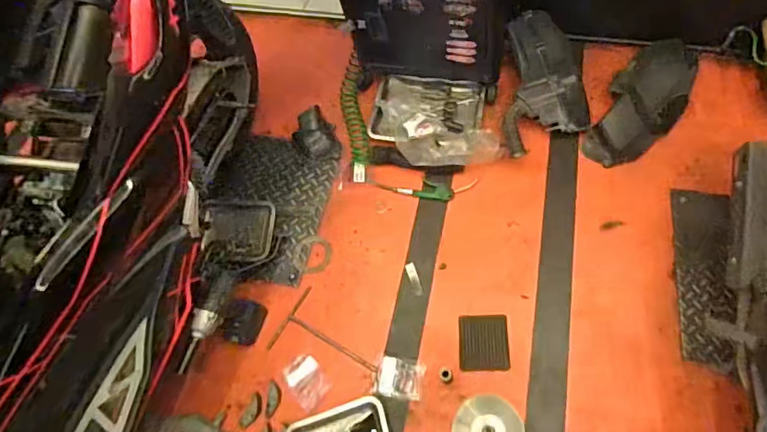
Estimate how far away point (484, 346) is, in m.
1.329
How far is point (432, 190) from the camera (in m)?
1.558
